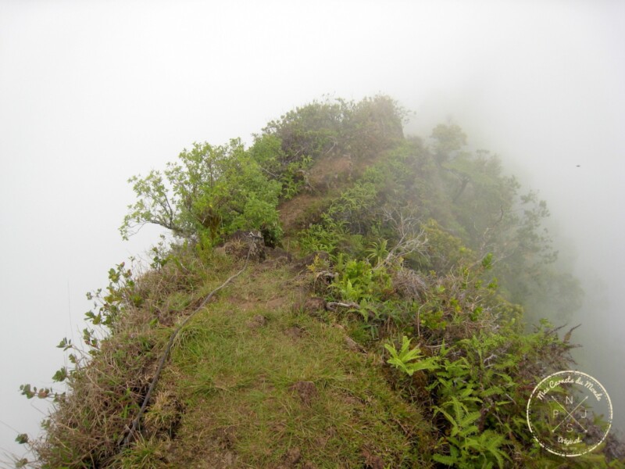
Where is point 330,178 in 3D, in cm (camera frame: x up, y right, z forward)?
(185, 61, 1053)

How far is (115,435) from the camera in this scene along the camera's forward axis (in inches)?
125

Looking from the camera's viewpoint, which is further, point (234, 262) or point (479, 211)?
point (479, 211)

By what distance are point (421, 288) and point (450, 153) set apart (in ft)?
49.0

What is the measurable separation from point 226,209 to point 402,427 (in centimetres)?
533

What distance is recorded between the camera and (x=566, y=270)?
27828 mm

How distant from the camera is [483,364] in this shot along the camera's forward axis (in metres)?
3.92

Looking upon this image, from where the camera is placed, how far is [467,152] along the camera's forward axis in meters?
16.9

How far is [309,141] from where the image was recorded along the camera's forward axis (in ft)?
38.2

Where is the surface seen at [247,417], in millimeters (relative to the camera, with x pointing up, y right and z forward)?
(-1869, -668, 3256)

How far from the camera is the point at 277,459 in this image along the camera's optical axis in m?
2.96

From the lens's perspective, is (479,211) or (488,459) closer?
(488,459)

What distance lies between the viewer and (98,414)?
3.27m

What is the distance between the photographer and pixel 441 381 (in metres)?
3.79

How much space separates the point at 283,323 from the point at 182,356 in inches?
52.0

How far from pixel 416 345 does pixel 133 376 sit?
344cm

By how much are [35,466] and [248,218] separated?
4815mm

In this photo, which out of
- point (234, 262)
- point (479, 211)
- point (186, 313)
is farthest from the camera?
point (479, 211)

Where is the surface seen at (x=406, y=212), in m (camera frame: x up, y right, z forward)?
(0.75, 3.15, 10.65)

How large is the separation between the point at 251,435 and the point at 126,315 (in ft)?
8.29

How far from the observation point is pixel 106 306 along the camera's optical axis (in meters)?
4.64

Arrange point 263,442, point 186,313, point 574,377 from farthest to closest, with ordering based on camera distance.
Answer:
point 186,313 → point 574,377 → point 263,442

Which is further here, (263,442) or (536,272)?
(536,272)
